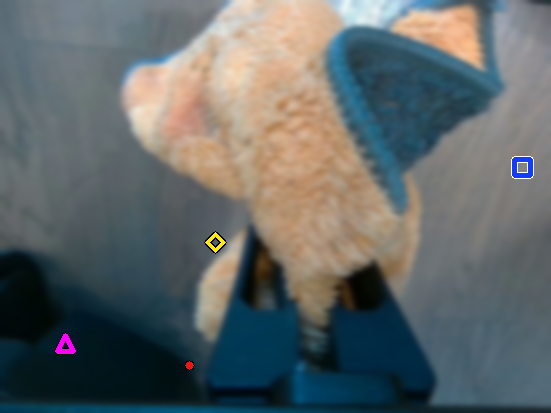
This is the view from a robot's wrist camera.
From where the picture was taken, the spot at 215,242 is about 45.3 centimeters away.
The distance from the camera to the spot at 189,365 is 53.4 centimeters.
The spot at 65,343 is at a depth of 40.5 centimeters.
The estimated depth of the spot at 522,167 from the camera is 42.1 centimeters.
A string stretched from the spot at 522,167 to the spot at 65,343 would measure 55.4 centimeters.
